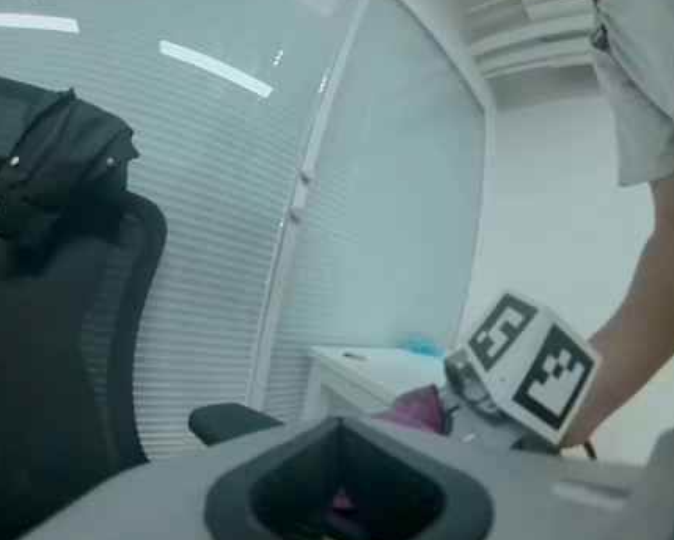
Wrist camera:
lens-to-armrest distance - 232 millimetres.
